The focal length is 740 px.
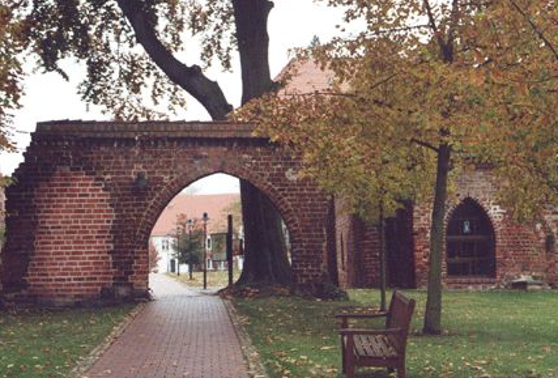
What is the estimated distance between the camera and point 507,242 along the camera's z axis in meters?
23.8

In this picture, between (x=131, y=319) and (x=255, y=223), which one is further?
(x=255, y=223)

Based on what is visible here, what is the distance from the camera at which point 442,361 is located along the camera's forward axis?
889cm

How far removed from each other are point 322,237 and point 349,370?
1037 centimetres

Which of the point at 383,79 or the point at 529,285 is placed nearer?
the point at 383,79

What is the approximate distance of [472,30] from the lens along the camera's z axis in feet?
32.3

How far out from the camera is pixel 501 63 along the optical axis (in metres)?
7.11

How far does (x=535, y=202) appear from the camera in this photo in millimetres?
9943

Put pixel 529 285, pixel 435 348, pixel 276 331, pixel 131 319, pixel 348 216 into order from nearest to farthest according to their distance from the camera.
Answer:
pixel 435 348 < pixel 276 331 < pixel 131 319 < pixel 529 285 < pixel 348 216

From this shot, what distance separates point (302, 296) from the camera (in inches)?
685

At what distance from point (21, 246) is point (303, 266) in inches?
252

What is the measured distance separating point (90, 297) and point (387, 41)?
9.50m

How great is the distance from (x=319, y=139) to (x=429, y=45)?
2077mm

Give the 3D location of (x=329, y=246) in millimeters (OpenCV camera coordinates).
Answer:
(1454, 1640, 21010)

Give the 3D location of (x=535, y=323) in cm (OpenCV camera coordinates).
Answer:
(461, 242, 1321)

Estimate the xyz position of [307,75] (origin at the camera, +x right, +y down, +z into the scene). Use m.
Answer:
(1.59, -6.28, 40.73)

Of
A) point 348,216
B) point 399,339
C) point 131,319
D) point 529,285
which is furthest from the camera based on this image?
point 348,216

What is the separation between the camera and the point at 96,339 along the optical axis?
11330 millimetres

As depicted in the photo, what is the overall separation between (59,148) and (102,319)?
15.4 ft

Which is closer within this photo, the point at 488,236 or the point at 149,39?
the point at 149,39

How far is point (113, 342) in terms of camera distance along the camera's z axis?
11177 millimetres

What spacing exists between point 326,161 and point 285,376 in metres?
4.14

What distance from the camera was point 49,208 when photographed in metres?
16.7
